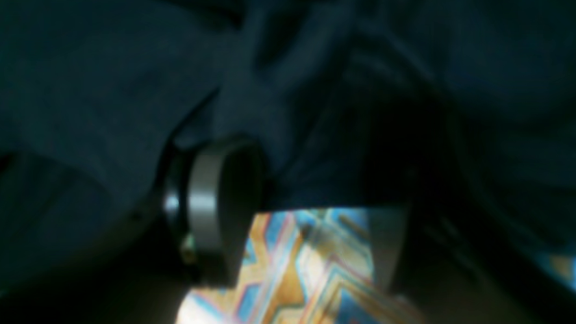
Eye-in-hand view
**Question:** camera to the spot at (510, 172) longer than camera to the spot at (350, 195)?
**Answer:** No

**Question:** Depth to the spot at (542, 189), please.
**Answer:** 8.3 cm

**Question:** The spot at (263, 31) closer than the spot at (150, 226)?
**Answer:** No

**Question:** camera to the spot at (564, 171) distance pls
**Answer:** 8.1 cm

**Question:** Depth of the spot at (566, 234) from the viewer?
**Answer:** 8.0 cm

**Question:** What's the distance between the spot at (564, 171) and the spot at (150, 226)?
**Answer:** 9.5 cm

